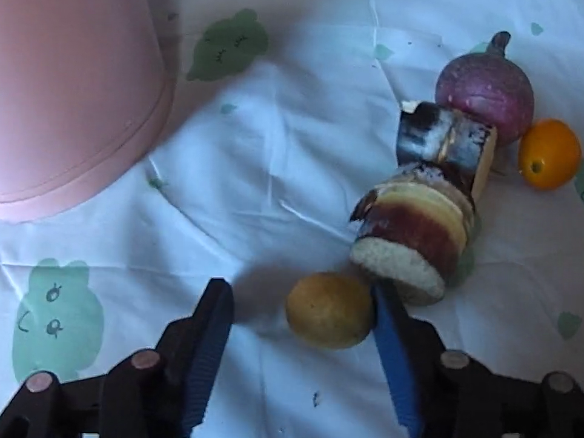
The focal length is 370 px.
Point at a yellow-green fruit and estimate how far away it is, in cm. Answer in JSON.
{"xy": [329, 310], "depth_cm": 10.2}
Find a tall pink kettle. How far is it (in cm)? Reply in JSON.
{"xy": [60, 108], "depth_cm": 12.6}
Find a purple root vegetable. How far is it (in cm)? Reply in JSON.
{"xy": [487, 86], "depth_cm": 14.5}
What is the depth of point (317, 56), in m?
0.22
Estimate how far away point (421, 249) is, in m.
0.10
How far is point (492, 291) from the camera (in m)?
0.13
